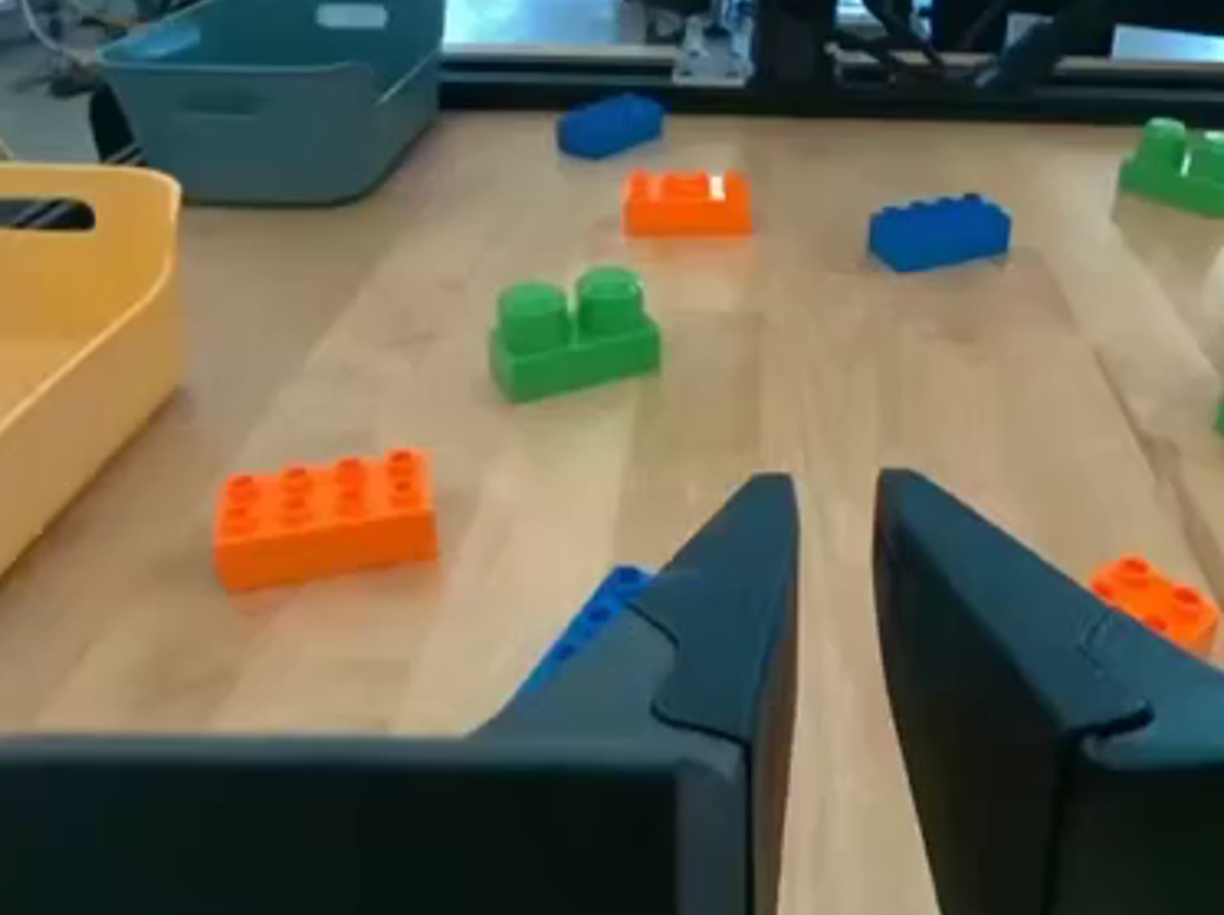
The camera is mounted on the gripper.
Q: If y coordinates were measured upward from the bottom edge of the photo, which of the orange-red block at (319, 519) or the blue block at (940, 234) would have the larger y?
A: The blue block.
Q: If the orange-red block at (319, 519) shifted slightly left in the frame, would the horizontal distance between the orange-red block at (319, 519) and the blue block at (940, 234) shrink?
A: No.
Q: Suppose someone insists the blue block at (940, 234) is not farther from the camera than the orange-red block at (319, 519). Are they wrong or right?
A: Wrong.
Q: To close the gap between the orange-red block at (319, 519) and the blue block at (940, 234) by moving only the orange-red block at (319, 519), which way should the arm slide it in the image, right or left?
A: Right.
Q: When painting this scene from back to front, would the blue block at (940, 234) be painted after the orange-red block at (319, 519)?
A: No.
